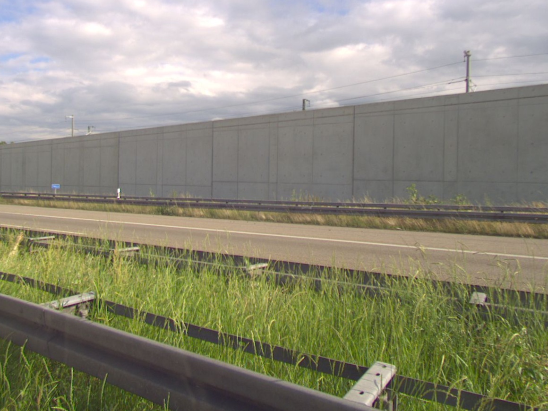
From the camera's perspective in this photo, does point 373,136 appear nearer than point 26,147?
Yes

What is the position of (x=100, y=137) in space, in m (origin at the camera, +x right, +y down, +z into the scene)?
(-14.59, -5.56, 37.95)

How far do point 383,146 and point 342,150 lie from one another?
7.25 ft

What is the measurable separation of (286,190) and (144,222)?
1045 centimetres

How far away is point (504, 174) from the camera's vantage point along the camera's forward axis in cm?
2228

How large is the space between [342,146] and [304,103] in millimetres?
40759

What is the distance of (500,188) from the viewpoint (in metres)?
22.4

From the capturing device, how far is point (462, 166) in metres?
23.2

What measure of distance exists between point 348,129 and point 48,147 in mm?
30079

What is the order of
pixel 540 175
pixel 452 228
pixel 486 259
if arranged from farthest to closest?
pixel 540 175 > pixel 452 228 > pixel 486 259

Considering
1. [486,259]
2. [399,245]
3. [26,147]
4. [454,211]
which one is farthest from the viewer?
[26,147]

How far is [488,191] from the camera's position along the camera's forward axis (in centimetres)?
2264

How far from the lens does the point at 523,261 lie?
10617mm

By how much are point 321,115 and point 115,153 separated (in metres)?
18.5

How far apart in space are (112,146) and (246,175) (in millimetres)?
13813

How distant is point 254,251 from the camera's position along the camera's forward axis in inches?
451

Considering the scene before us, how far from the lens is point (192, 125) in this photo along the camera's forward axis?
32.3 m

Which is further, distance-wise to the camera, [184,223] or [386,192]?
[386,192]

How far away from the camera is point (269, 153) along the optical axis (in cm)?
2892

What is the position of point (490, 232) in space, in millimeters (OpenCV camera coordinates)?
(7091, 828, 16764)

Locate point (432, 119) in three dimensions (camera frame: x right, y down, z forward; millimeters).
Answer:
(7621, -4090, 23737)

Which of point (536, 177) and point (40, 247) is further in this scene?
point (536, 177)

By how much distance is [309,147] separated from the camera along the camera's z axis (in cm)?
2739
